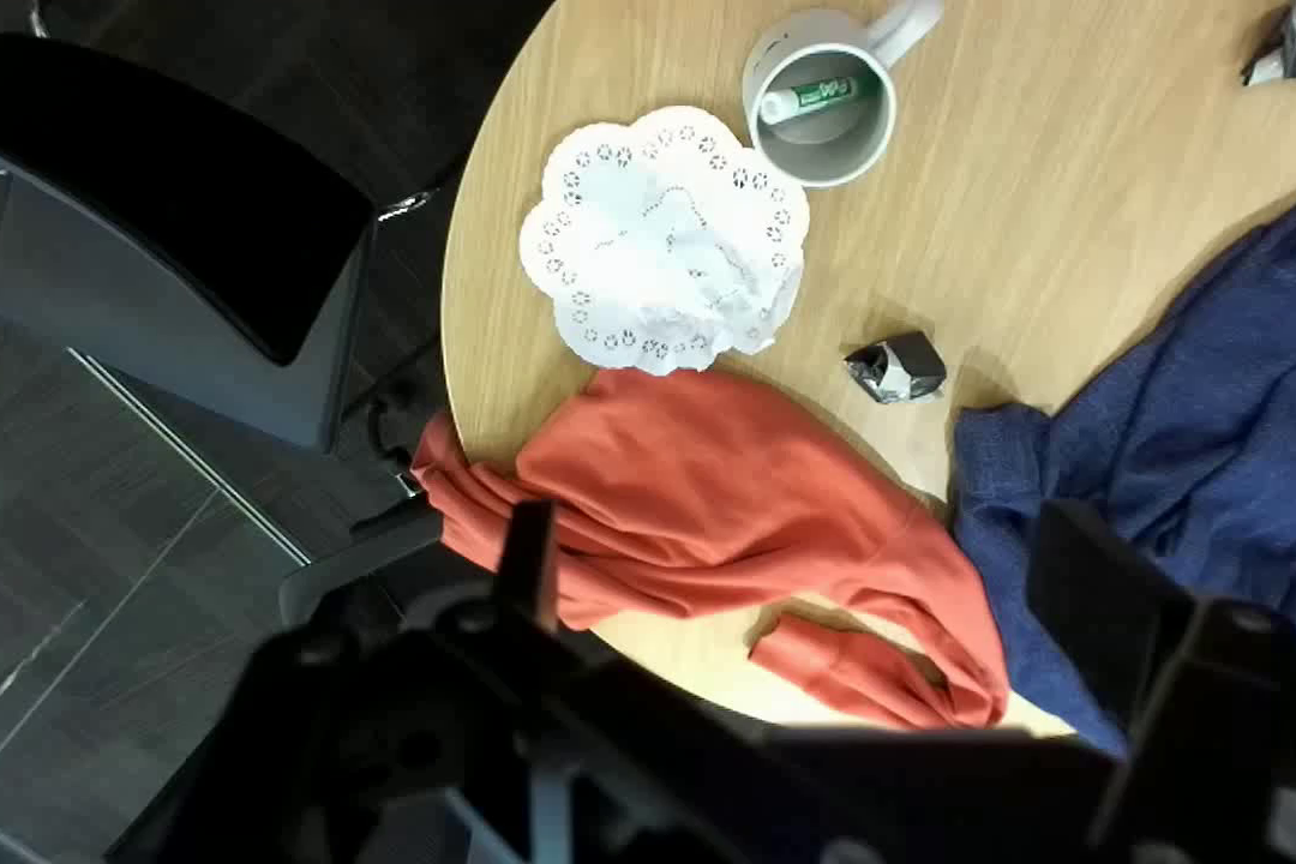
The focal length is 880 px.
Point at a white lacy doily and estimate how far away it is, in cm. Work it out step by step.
Location: (669, 220)
Edges: (528, 274), (806, 209)
Apparent size = sqrt((806 - 528)^2 + (274 - 209)^2) = 285 px
Physical size ≈ 22.6 cm
Depth = focal length * physical size / apparent size = 880 * 22.6 / 285 = 69.8 cm
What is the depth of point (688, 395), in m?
0.74
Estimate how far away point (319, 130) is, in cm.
148.0
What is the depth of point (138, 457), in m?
1.91
